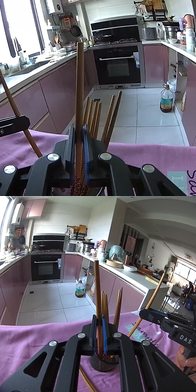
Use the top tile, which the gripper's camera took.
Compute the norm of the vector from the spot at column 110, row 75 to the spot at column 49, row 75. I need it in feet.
4.4
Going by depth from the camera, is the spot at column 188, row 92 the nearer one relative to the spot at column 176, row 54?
yes
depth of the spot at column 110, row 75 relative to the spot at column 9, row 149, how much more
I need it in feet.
6.5
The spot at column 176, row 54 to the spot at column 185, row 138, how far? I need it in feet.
3.1
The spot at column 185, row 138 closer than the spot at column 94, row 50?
yes
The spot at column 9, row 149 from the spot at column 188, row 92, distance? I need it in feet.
4.4
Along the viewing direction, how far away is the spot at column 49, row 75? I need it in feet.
4.0
